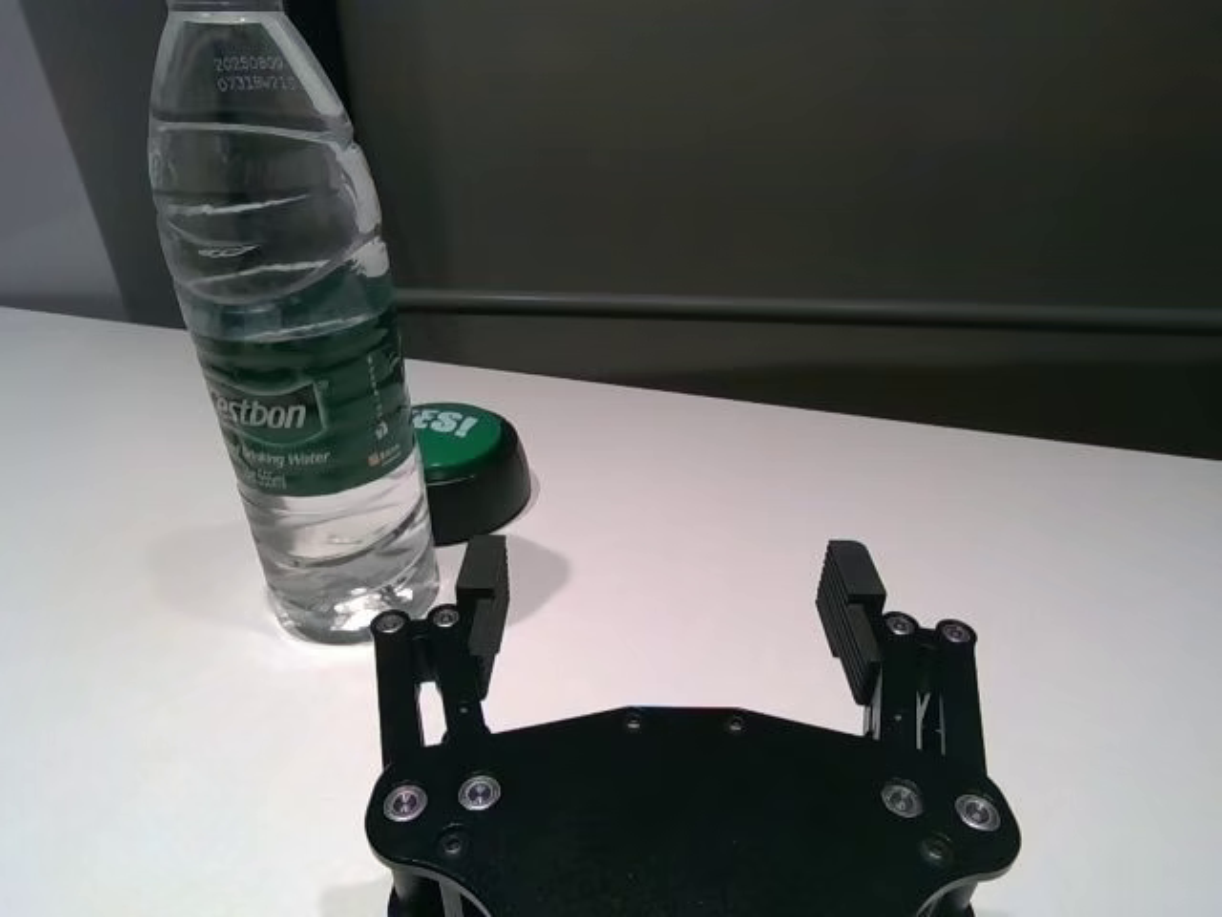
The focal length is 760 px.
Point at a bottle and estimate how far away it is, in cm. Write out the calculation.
Location: (308, 363)
Opposite edges: (189, 335), (391, 298)
Apparent span = √((391 − 189)² + (335 − 298)²) = 205 px
Actual span ≈ 5.7 cm
Distance = focal length × actual span / apparent span = 760 × 5.7 / 205 = 21.1 cm
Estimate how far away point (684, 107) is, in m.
0.812
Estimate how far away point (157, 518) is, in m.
0.350
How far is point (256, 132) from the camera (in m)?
0.188
